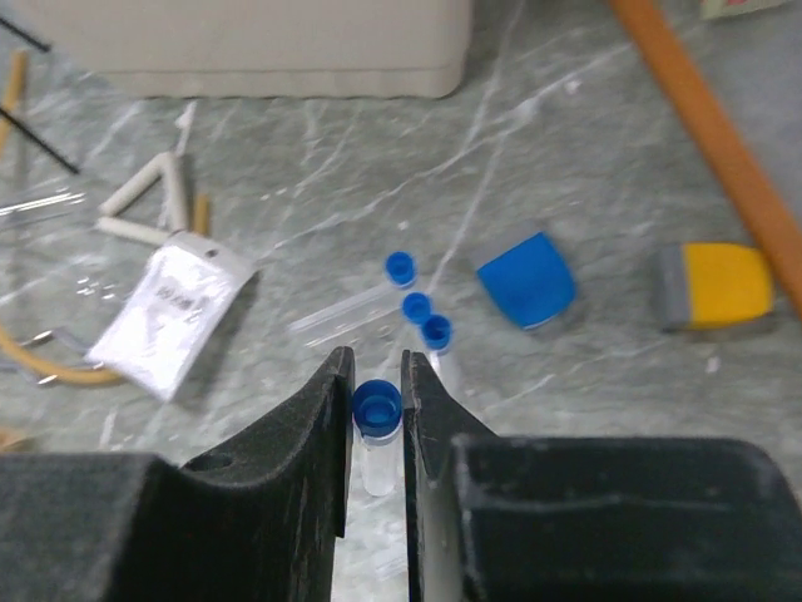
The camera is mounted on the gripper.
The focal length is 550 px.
the white packet @ (154, 339) len: 9.5 cm
depth to the white packet @ (154, 339): 31.3 cm
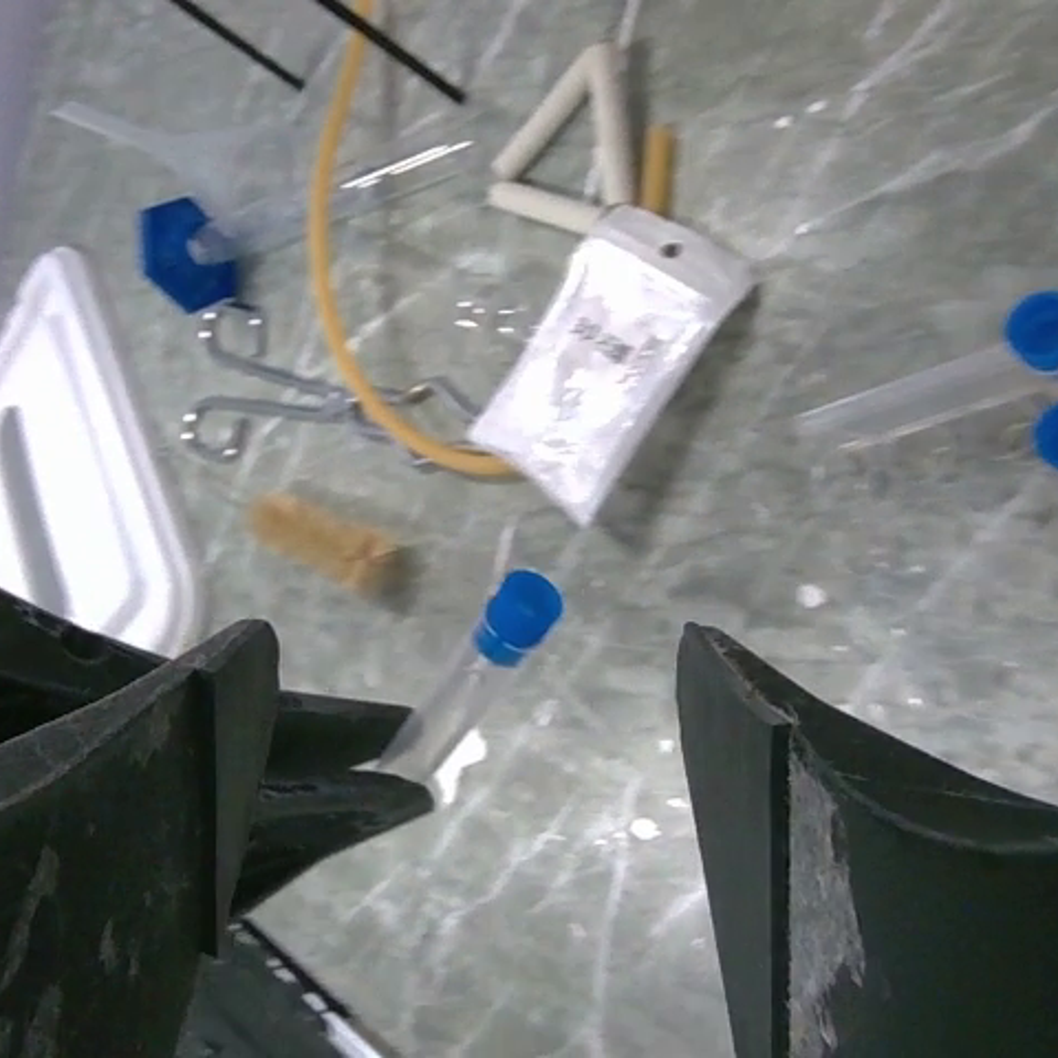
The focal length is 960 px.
depth to the white packet @ (655, 285): 30.4 cm
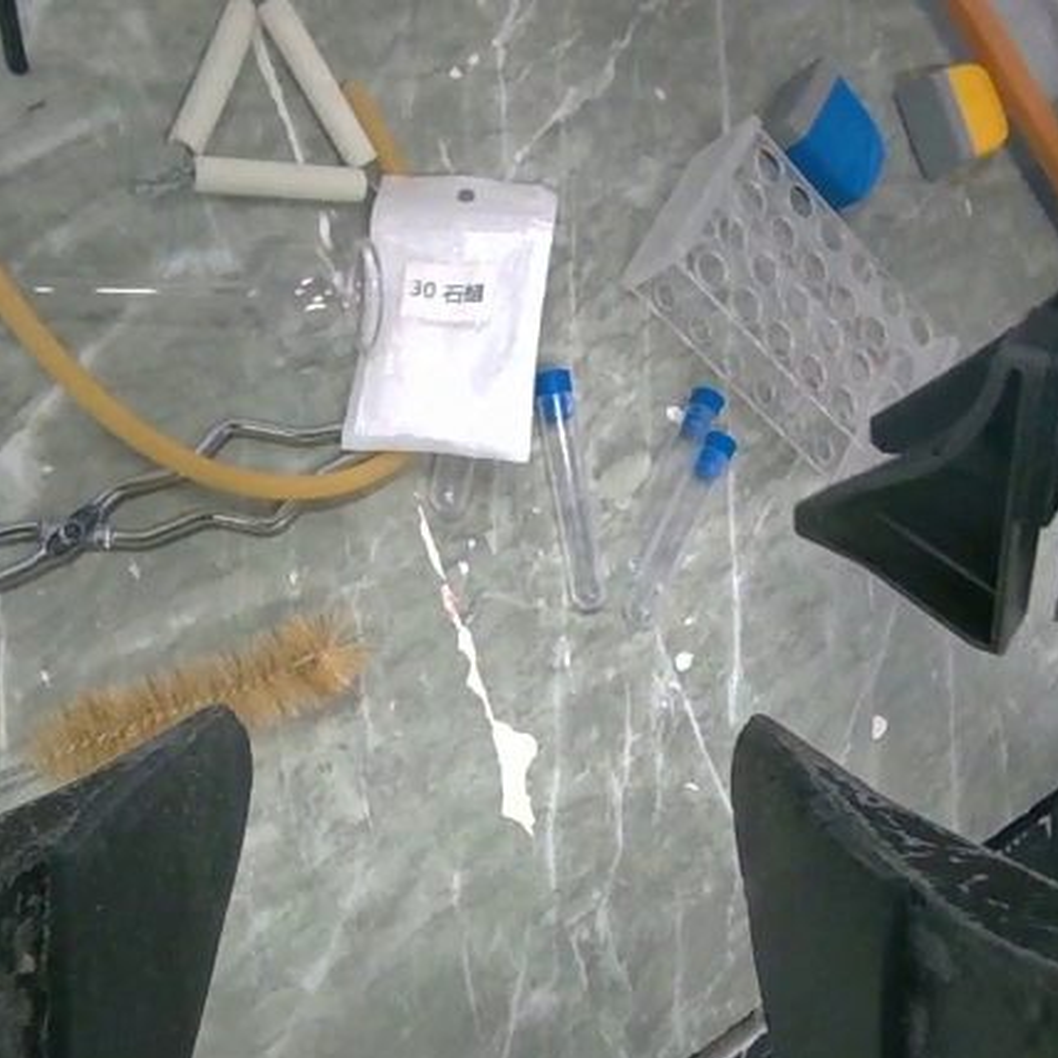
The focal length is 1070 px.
depth to the brush @ (296, 667): 30.9 cm
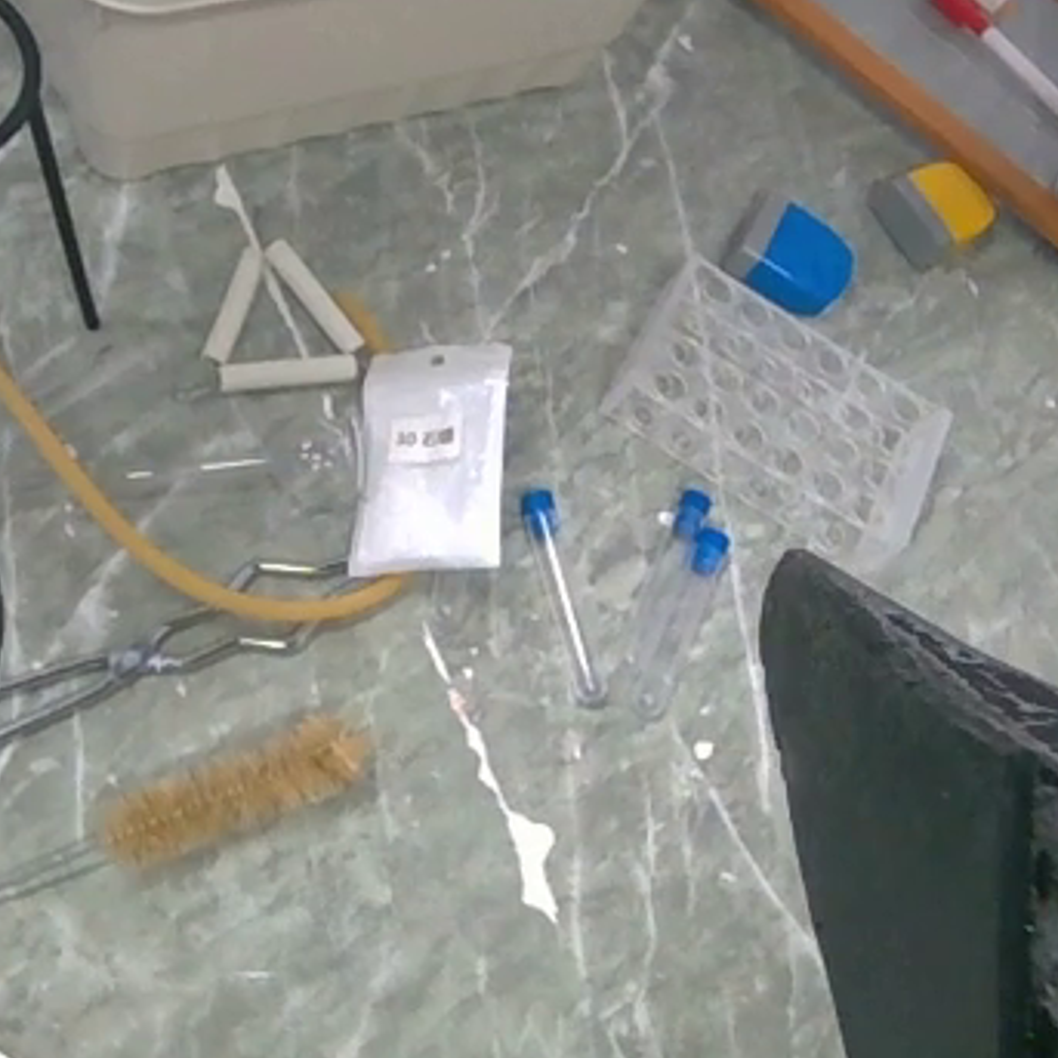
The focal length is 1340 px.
depth to the brush @ (217, 800): 43.7 cm
